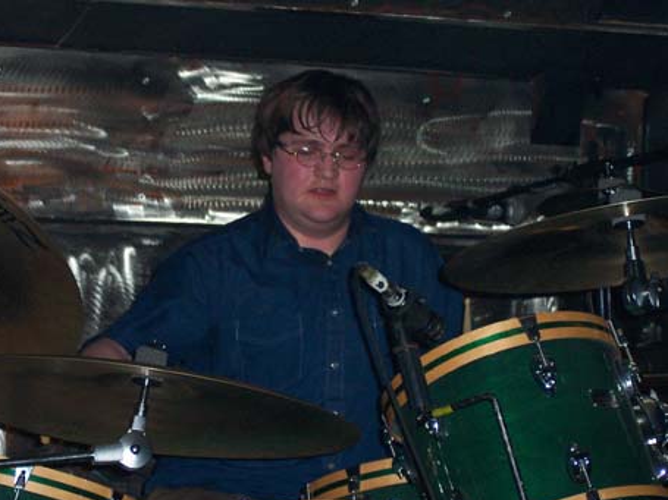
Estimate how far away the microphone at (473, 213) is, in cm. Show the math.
Edge pixels: (418, 210), (527, 210)
True span across the line of sight ≈ 16.1 cm
Span in the image = 527 - 418 = 109 px
Focal length ≈ 2510 px
Depth = focal length · true span / span in the image = 2510 · 16.1 / 109 = 370.7 cm
